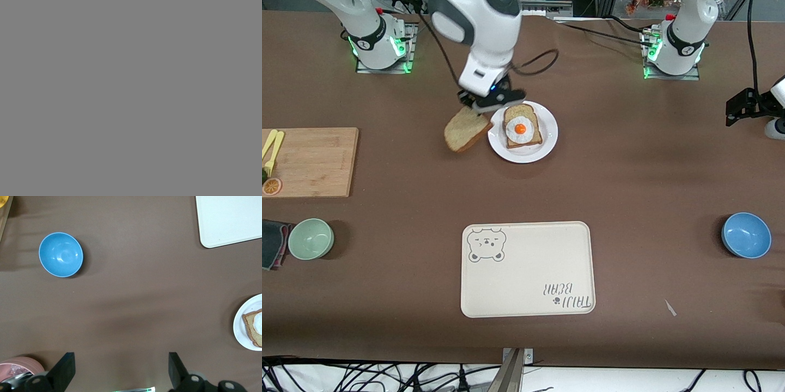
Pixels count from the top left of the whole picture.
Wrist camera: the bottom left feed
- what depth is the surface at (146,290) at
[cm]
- 56.4 centimetres
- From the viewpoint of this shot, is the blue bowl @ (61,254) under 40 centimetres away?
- No
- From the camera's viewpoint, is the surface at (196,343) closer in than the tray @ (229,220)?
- No
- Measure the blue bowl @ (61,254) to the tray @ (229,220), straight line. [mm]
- 568 millimetres
